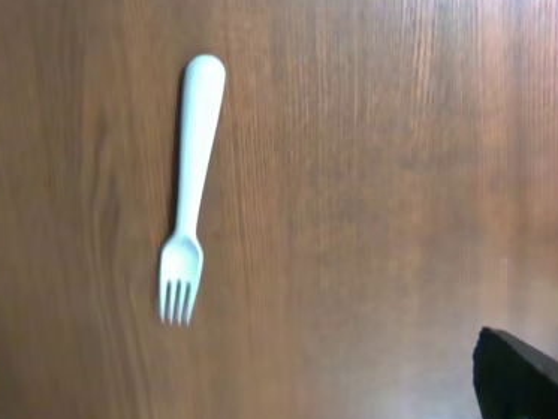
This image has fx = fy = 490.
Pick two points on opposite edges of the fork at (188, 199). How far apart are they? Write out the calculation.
Actual size ≈ 16.5 cm
Edge pixels: (174, 322), (206, 56)
Size in pixels = √((206 - 174)² + (322 - 56)²) = 268 px
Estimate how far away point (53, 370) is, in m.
0.321
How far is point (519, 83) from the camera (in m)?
0.280
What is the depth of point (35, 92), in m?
0.277
